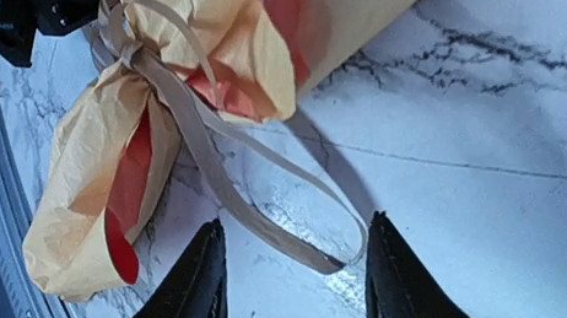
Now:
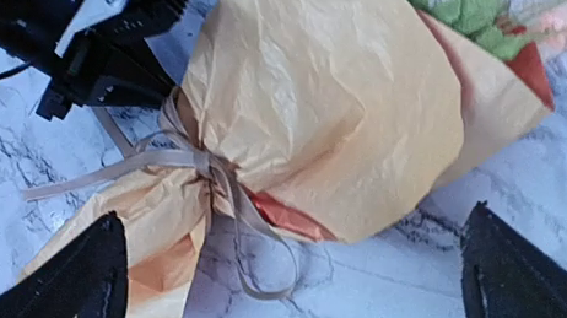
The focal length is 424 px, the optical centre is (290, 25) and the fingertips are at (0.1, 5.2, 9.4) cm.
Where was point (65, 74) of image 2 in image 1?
out of view
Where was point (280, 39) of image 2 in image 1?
out of view
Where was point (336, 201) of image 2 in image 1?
[265, 50]
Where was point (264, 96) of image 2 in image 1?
out of view
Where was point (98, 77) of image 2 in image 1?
[34, 3]
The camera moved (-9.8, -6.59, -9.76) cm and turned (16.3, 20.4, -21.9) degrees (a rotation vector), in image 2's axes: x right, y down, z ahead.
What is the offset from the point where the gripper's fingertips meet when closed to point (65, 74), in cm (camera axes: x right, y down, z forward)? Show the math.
Match in image 1: out of view, so can't triangulate
Depth by eye ≈ 23.9 cm
Right of the camera ≈ -14.1 cm
Down from the camera ≈ 3.0 cm
Offset = (right, down, depth) - fingertips = (-14.1, 3.0, 23.9) - (0.1, 5.2, 9.4) = (-14.2, -2.2, 14.5) cm
Is that point where the fingertips would close? no
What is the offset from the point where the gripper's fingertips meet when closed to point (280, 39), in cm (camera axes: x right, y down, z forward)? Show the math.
Match in image 1: out of view, so can't triangulate
Depth by eye ≈ 26.6 cm
Right of the camera = (x - centre x) × depth / focal length = (280 - 290) × 26.6 / 424 = -0.6 cm
Down from the camera = (y - centre y) × depth / focal length = (39 - 25) × 26.6 / 424 = 0.9 cm
Offset = (right, down, depth) - fingertips = (-0.6, 0.9, 26.6) - (0.1, 5.2, 9.4) = (-0.7, -4.3, 17.2) cm
Is that point where the fingertips would close? no
